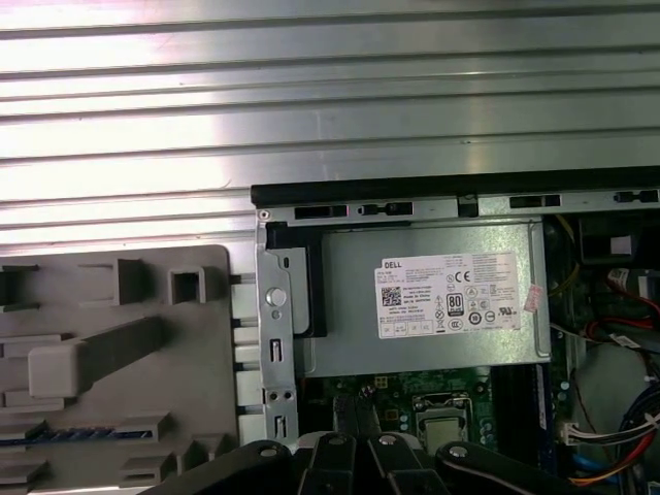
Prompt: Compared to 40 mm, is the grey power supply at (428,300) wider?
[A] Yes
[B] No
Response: A

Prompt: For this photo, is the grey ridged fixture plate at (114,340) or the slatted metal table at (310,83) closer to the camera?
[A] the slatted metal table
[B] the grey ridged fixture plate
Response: B

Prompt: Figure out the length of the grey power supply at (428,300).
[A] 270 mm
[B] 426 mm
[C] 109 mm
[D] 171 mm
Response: C

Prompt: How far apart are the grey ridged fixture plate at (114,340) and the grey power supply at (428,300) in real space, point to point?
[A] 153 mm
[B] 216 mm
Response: B

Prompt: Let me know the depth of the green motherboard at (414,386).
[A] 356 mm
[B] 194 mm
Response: A

